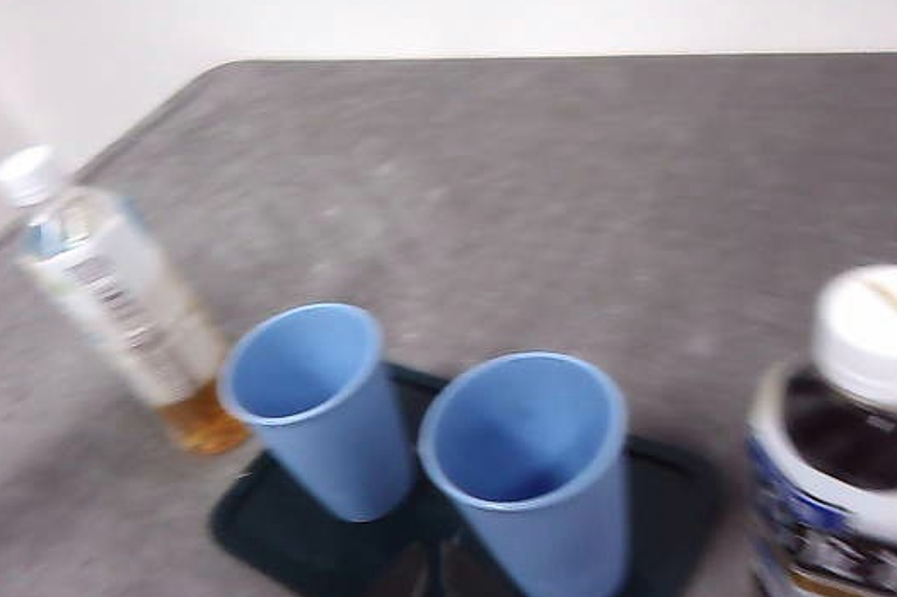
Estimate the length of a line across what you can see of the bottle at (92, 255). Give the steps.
Real span ≈ 20.7 cm
Edges: (7, 159), (246, 430)
Span in pixels = √((246 − 7)² + (430 − 159)²) = 361 px
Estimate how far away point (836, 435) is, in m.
0.193
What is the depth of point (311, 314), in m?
0.412
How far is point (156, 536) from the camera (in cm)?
48.2
